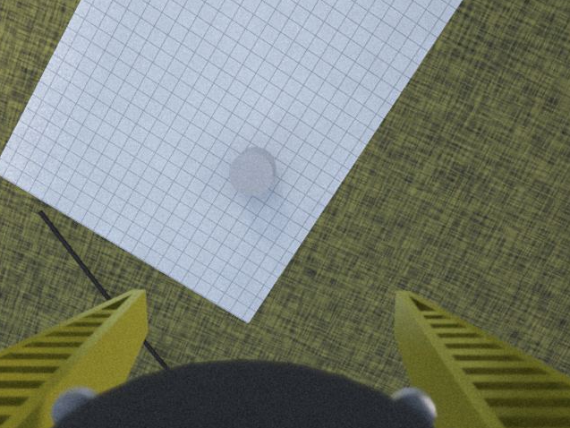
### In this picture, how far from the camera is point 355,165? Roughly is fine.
37 centimeters

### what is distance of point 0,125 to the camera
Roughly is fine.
38 centimeters

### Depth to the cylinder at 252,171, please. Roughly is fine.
34 centimeters

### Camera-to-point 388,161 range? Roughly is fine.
37 centimeters

